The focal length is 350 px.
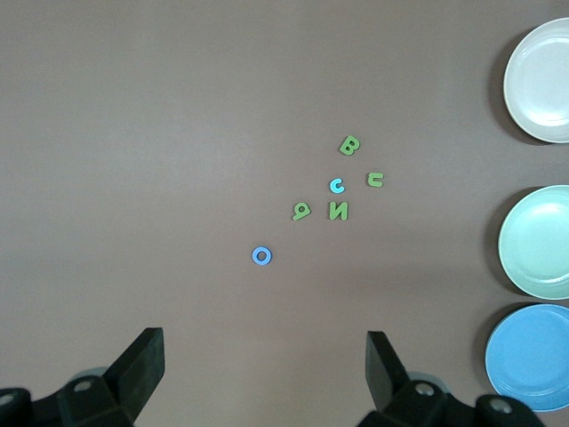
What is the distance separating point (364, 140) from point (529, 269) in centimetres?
37.2

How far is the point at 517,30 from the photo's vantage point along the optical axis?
0.579 metres

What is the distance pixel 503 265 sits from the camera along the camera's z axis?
58.8 cm

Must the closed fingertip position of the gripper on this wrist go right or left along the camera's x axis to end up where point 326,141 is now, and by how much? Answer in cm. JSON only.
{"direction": "right", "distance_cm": 7.9}

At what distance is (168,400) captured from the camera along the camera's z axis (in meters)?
0.649

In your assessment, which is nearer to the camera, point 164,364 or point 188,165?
point 164,364

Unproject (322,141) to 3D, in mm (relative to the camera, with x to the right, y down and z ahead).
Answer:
(61, -132, 603)

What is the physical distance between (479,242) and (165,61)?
0.639m

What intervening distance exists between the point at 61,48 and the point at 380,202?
623mm

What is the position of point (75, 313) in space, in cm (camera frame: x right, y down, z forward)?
(-39.7, 18.0, 63.9)

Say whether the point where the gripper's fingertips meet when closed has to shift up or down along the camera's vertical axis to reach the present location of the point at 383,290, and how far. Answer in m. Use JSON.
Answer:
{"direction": "down", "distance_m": 0.070}

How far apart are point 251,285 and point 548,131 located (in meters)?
0.581

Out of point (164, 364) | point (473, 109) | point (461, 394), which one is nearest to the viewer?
point (164, 364)

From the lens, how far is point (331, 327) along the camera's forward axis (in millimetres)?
630

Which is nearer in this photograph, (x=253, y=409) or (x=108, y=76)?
(x=108, y=76)

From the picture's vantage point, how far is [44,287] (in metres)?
0.636

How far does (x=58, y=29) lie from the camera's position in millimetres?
596

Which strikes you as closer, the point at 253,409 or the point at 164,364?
the point at 164,364

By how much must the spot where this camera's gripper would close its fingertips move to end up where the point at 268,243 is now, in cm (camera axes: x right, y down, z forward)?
(-2.4, -1.6, 45.6)

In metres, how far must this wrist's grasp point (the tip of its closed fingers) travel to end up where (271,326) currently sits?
0.488

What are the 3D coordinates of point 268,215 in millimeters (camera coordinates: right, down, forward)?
(-33, -3, 616)

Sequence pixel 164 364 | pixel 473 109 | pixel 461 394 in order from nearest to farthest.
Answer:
1. pixel 164 364
2. pixel 473 109
3. pixel 461 394

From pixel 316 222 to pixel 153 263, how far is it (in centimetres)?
30.5

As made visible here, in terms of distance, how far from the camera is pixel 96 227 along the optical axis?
624mm

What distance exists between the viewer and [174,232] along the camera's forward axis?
622 mm

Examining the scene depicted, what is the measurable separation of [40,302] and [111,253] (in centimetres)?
16.9

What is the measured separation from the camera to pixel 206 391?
0.646 meters
